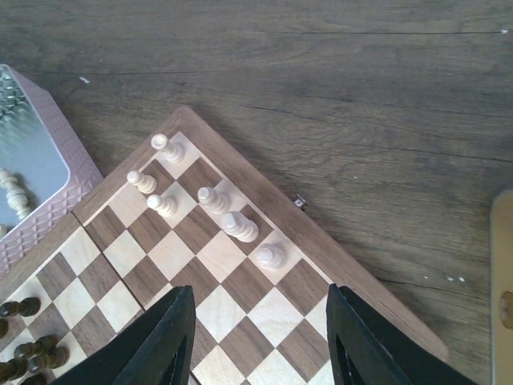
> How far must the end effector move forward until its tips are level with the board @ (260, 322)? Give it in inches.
4 inches
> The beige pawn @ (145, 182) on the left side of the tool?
yes
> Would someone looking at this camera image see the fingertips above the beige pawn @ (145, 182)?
no
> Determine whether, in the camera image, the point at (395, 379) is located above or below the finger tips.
below
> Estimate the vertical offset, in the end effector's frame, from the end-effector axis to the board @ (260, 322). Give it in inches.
4 inches down
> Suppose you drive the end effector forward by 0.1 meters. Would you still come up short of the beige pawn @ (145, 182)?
yes
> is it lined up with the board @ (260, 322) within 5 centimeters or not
no
